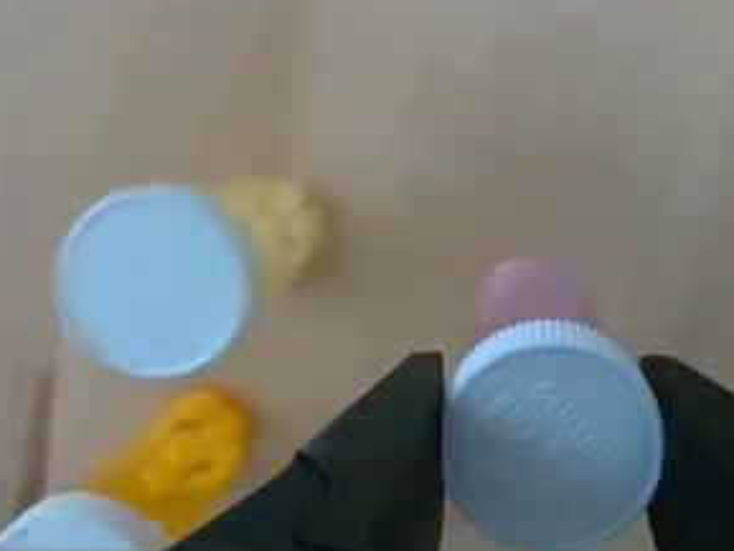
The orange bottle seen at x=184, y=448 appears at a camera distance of 0.172 metres.
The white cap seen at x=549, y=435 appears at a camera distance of 0.087 metres.
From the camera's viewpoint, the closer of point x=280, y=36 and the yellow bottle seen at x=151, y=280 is the yellow bottle seen at x=151, y=280.
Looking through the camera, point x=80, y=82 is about 0.176 metres away.
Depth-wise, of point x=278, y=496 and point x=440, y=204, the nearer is point x=278, y=496.
